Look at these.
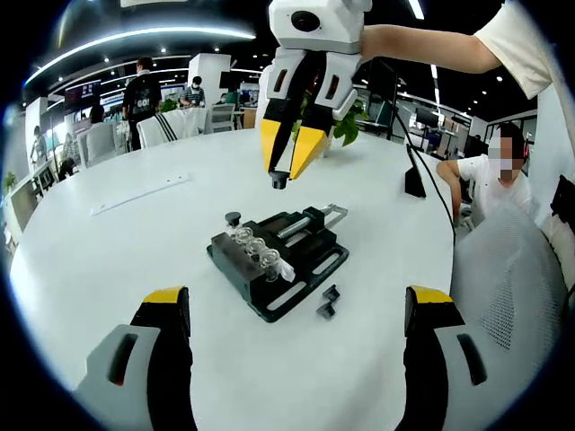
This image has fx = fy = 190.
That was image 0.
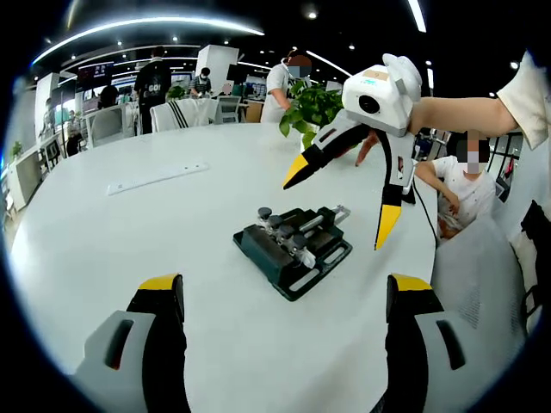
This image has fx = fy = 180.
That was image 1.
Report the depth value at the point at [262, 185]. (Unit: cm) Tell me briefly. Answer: About 42.9cm from the camera.
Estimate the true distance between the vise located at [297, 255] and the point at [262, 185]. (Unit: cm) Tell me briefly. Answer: Looks like 25.4cm.
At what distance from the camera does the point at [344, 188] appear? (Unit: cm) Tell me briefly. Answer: Somewhere near 48.9cm.
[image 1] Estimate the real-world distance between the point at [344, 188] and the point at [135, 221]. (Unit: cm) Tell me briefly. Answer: Just about 50.6cm.
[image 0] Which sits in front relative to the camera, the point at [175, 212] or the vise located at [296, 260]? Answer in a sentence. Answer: That would be the vise located at [296, 260].
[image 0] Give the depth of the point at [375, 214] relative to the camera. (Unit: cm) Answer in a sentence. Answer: I'd estimate 36.5cm.
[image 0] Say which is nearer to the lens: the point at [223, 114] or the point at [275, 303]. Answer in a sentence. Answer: The point at [275, 303] is closest.
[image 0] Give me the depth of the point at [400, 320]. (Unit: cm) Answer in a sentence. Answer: Its depth is about 16.4cm.
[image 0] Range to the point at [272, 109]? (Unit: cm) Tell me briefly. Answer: About 15.4cm from the camera.
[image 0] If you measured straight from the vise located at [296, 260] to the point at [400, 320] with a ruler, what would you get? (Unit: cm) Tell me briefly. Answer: 14.2cm or so.
